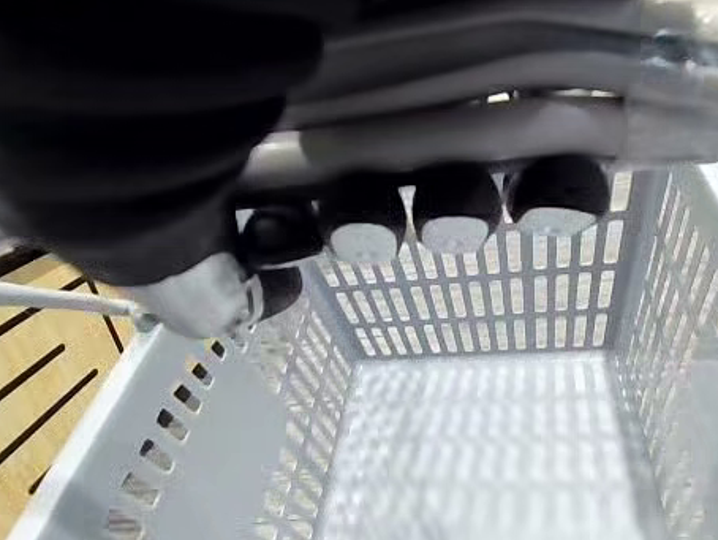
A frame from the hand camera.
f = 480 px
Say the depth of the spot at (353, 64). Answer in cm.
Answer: I'd estimate 7.6 cm.
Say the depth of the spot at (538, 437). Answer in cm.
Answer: I'd estimate 34.5 cm.
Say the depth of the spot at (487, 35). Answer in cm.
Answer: I'd estimate 7.1 cm.
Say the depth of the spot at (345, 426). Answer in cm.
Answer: I'd estimate 37.9 cm.
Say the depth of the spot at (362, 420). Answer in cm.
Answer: I'd estimate 38.1 cm.
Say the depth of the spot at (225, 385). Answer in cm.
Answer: I'd estimate 25.6 cm.
